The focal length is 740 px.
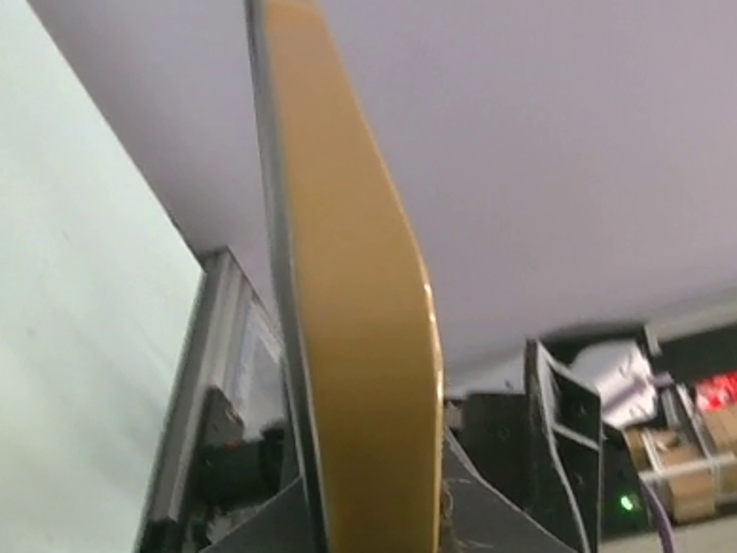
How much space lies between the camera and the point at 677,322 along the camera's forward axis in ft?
3.23

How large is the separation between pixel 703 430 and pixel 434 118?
4.14 metres

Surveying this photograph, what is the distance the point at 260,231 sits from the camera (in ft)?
2.94

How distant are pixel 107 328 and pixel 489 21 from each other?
466 mm

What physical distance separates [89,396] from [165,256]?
0.23 metres

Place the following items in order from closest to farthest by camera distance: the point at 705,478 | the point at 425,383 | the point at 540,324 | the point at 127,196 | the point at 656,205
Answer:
the point at 425,383 < the point at 127,196 < the point at 656,205 < the point at 540,324 < the point at 705,478

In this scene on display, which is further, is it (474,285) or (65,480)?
(474,285)

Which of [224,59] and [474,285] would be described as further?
[474,285]

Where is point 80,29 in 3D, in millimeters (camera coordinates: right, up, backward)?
(-276, 236, -741)

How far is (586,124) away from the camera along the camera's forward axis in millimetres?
820

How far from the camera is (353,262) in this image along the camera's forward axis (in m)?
0.07

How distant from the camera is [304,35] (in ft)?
0.38

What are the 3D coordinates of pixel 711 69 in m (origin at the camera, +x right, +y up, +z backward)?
(0.362, 0.218, -0.784)

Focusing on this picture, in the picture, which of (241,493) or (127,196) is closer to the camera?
(241,493)

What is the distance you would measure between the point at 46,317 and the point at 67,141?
0.18m

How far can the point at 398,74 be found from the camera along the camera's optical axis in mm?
778

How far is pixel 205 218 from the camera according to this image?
882 millimetres

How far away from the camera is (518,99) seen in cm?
80.0

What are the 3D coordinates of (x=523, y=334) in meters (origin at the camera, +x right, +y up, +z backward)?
(0.212, -0.080, -1.002)

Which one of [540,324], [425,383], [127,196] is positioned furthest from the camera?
[540,324]

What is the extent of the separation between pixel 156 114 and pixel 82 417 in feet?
1.20

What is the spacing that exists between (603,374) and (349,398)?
0.55 meters

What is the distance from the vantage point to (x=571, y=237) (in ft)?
2.99
